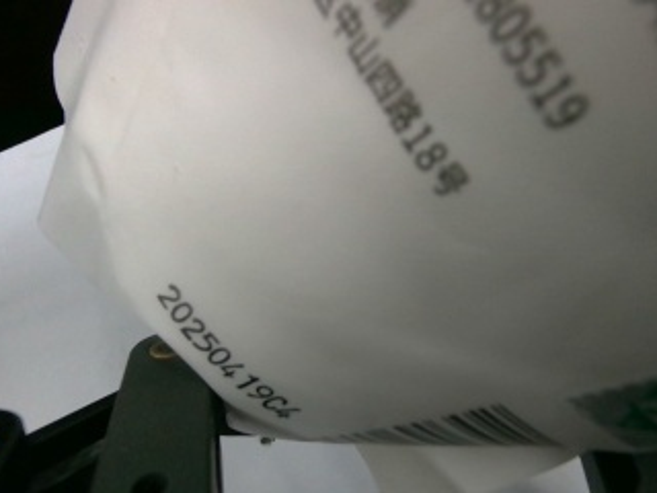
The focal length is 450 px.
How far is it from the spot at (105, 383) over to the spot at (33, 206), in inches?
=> 6.2 inches
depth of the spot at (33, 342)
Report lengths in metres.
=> 0.191 metres
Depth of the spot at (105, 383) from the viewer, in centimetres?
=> 16.8 centimetres
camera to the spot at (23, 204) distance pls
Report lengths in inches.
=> 10.8 inches
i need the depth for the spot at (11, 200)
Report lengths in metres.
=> 0.283 metres
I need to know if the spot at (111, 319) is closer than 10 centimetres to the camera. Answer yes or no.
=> no
